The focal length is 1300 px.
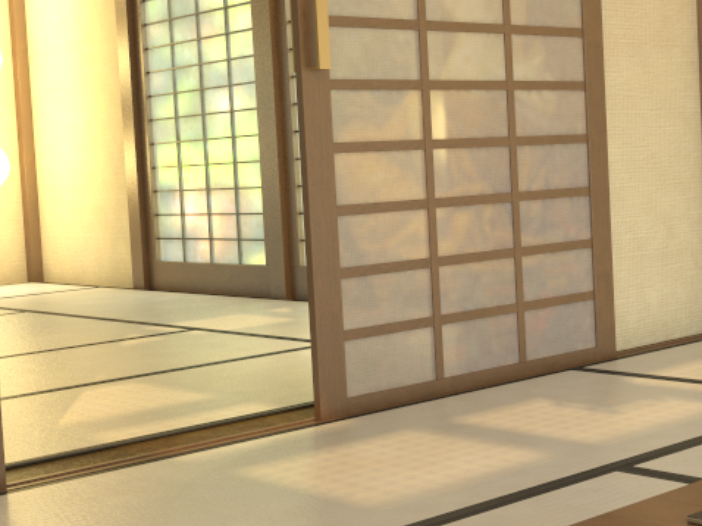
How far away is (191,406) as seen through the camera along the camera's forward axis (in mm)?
4060

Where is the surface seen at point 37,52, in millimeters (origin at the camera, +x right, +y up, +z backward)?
(-2224, 1501, -9398)

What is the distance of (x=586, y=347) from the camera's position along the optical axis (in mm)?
4452

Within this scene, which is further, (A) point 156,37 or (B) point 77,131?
(B) point 77,131

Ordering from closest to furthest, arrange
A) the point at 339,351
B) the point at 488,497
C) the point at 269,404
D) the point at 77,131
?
1. the point at 488,497
2. the point at 339,351
3. the point at 269,404
4. the point at 77,131

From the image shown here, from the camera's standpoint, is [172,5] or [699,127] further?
[172,5]

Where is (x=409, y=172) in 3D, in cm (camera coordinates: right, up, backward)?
(18, 27, -391)

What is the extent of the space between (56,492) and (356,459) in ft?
2.30

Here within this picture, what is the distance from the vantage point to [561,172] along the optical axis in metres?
4.35

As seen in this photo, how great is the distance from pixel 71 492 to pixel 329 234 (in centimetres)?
108

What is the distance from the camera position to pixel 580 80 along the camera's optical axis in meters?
4.41

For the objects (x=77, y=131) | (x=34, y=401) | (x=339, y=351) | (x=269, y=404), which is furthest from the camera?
(x=77, y=131)

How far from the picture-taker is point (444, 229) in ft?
13.2

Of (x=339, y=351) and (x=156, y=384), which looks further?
(x=156, y=384)

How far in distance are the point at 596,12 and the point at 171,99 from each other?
419cm

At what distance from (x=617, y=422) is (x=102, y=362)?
242 cm

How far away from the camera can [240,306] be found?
23.0 ft

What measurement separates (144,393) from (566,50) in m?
1.81

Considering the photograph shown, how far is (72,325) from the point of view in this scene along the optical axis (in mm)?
6542

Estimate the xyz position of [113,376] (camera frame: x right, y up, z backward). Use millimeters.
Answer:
(-851, -409, -4762)

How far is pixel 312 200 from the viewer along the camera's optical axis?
367 cm

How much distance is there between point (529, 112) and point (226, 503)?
1.93m

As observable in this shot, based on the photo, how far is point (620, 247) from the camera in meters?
4.71
